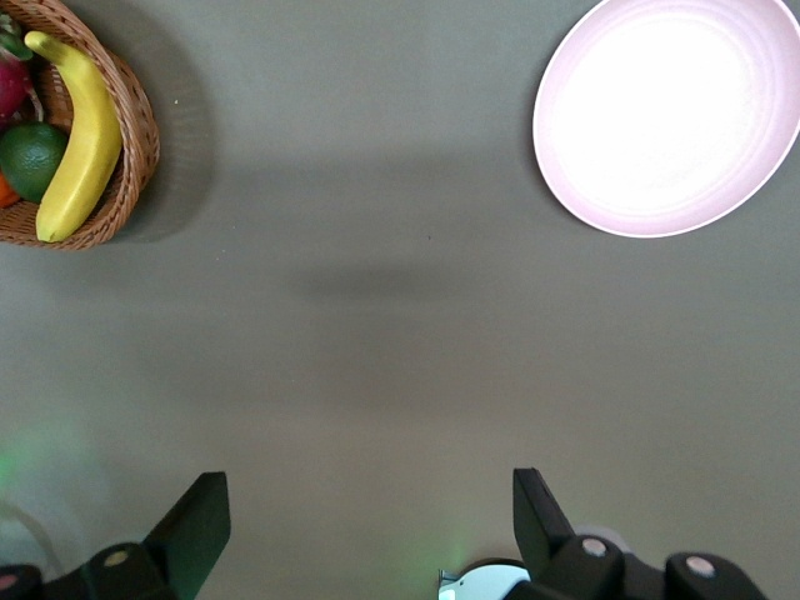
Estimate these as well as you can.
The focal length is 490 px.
The basket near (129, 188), relative to the gripper: left side or right side?

left

I need to know whether the plate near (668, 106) is less than 700 millimetres from the hand's fingertips.

yes

if the hand moves 800 millimetres straight ahead, does it still fall short of the basket

no

How far is the basket from the tool's pointing line, up or down, in the wrist camera image?

up: 133 millimetres

